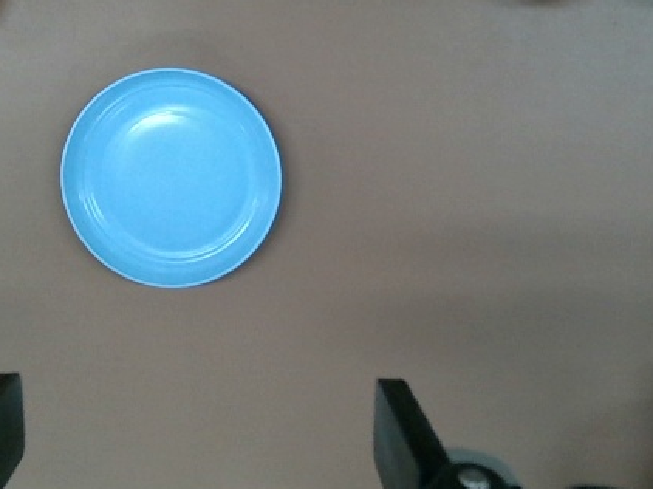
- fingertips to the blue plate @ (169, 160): 15.8 inches
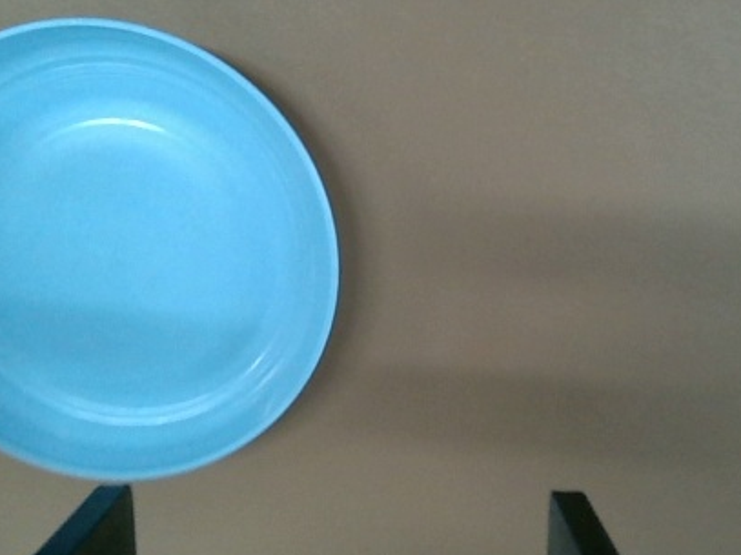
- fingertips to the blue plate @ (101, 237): 7.9 inches
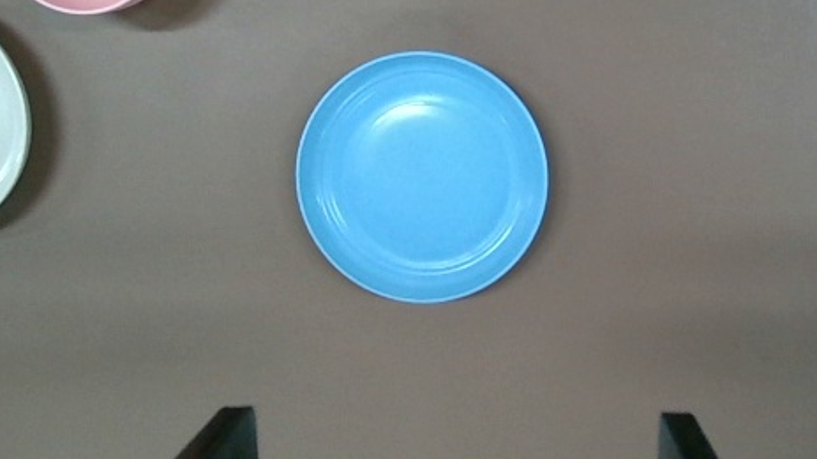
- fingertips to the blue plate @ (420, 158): 15.8 inches
